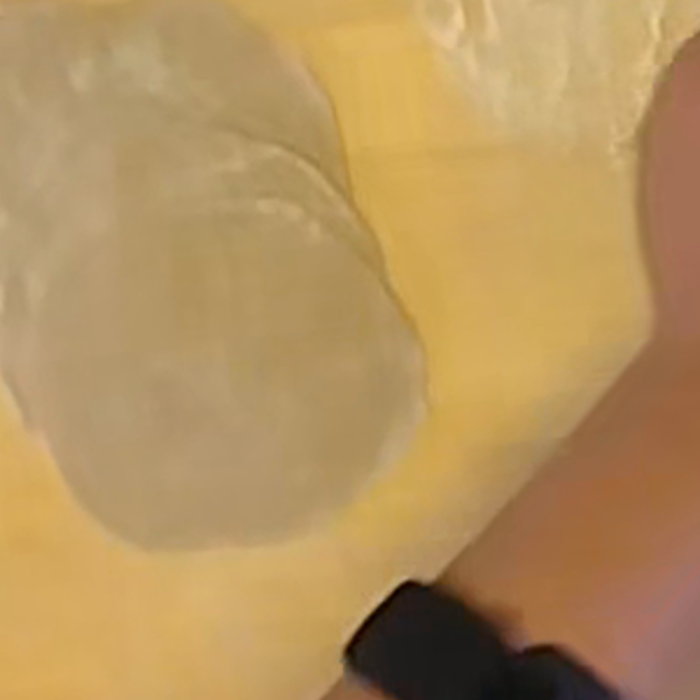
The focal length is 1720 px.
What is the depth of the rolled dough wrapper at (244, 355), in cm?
47.2
